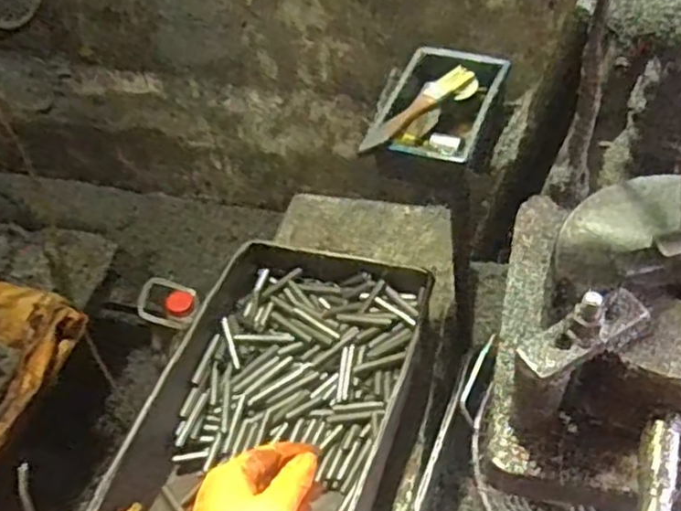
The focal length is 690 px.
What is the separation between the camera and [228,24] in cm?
161.6

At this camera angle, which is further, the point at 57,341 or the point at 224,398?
the point at 57,341

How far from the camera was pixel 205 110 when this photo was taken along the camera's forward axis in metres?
1.851

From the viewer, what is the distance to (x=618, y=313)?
0.433 meters

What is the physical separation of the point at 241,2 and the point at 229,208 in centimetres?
70.6

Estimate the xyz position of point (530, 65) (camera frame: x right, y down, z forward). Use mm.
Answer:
(395, -393, 1414)

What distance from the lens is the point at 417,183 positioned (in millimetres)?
1909

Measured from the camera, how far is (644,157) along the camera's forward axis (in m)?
0.641

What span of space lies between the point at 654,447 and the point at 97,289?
131.8 cm

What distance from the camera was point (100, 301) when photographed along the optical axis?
156.0 centimetres

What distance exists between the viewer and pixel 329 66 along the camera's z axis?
63.32 inches

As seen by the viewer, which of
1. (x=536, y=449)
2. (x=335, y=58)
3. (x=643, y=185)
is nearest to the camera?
(x=536, y=449)

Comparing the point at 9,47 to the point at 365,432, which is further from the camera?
the point at 9,47

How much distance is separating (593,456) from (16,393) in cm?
100.2

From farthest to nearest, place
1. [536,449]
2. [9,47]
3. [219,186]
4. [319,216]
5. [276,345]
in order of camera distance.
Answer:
[219,186] > [9,47] > [319,216] > [276,345] > [536,449]

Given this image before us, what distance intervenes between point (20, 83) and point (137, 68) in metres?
0.380

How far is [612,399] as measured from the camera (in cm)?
48.4

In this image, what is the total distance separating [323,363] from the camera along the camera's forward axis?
941mm

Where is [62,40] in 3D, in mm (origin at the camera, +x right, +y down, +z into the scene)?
(-653, -511, 1826)

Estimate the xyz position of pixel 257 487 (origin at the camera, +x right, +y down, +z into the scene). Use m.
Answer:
(-0.062, 0.178, 0.537)

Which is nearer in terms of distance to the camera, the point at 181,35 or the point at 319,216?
the point at 319,216

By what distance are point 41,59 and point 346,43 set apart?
830 millimetres

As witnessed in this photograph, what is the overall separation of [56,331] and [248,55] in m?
0.772
